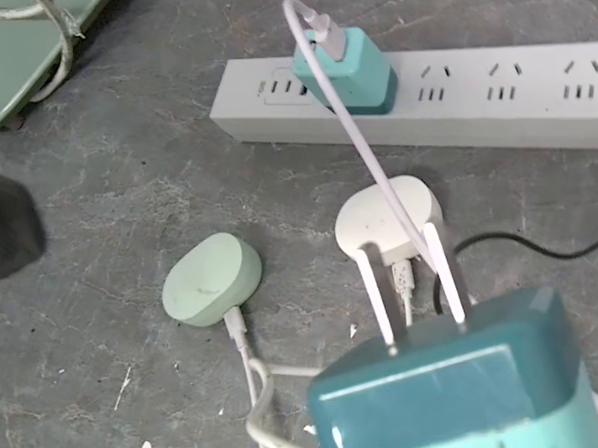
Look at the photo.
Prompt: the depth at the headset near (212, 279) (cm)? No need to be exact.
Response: Close to 36 cm.

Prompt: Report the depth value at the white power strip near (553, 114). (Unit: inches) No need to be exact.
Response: I'd say 11 in.

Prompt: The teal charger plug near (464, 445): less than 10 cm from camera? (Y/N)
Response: Y

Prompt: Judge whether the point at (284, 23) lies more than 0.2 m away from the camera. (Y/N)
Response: Y

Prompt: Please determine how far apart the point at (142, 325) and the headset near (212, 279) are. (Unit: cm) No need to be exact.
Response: roughly 6 cm

